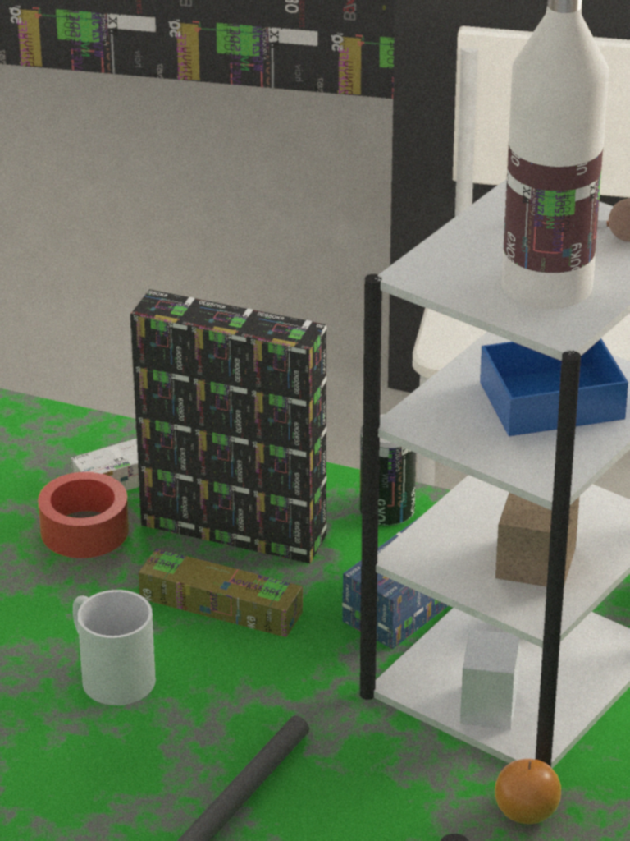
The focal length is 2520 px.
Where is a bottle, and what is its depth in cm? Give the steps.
Position in the image: (554, 162)
Opposite edges: (507, 151), (602, 156)
Apparent span = sqrt((602 - 507)**2 + (156 - 151)**2) = 95 px
True span ~ 8.8 cm
Distance from the camera = focal length * true span / apparent span = 2520 * 8.8 / 95 = 233.4 cm
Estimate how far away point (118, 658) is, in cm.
270.4
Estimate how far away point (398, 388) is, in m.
4.76
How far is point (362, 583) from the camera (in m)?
2.66
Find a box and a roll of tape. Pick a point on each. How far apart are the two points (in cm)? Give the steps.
Box: at (221, 592), depth ~ 283.6 cm
Roll of tape: at (87, 530), depth ~ 292.7 cm
Gap across the image ~ 17.2 cm
Depth gap = 292.7 - 283.6 = 9.1 cm
Straight-line distance = sqrt(gap across the image**2 + depth gap**2) = sqrt(17.2**2 + 9.1**2) = 19.5 cm
